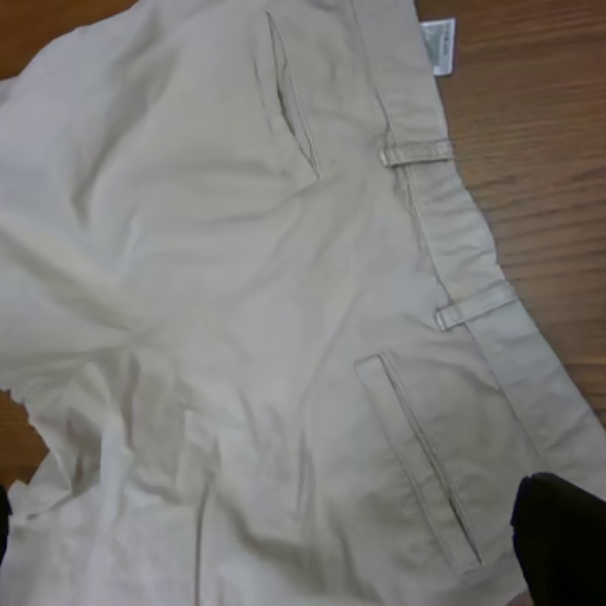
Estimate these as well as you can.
Which direction, left or right, would you tug the white label at (438, 41) to get it nearer the middle of the image? -> left
With the camera held level facing south, which way from centre lies the white label at (438, 41), east or west? -> west
